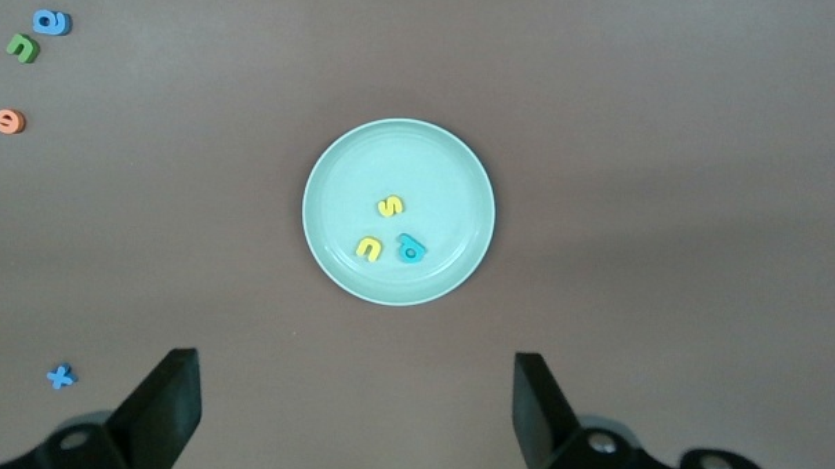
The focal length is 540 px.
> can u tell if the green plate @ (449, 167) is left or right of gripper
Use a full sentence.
The green plate @ (449, 167) lies to the gripper's right.
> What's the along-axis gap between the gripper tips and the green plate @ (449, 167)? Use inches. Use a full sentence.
Moving straight along its axis, the tool tip reaches the level of the green plate @ (449, 167) after 15.7 in.
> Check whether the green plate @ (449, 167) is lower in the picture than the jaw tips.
No.
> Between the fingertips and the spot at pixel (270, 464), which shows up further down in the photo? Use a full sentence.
In the photo, the spot at pixel (270, 464) appears further down.
